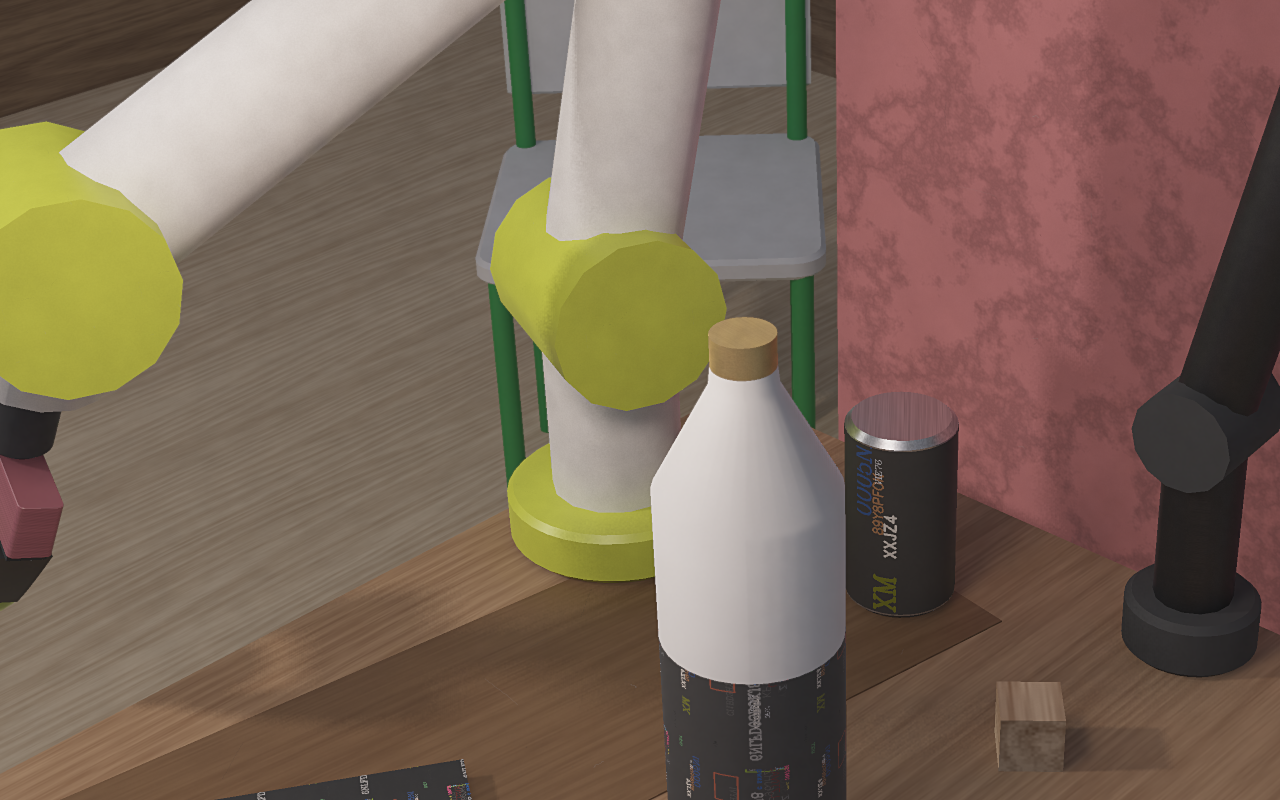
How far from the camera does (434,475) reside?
3.08 m

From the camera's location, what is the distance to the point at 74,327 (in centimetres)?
105.6

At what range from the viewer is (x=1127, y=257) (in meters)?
1.37

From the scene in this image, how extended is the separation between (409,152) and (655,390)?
3.00 meters

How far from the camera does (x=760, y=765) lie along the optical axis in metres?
0.97

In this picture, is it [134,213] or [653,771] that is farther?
[653,771]

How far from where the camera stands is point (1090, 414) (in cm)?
144.1

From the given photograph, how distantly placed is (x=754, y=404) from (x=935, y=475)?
0.32m

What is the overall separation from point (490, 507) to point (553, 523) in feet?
5.57

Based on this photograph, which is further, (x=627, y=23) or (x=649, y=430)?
(x=649, y=430)

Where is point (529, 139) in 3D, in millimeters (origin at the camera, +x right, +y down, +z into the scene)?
(-154, -364, 2941)

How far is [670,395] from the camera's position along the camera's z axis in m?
1.26

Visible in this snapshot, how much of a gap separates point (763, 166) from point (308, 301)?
1069 millimetres

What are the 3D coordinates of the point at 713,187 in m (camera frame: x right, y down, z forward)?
(0.098, -0.282, 2.792)

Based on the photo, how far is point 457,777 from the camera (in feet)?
3.70

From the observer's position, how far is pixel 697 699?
966 mm

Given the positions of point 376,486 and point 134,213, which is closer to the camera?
point 134,213
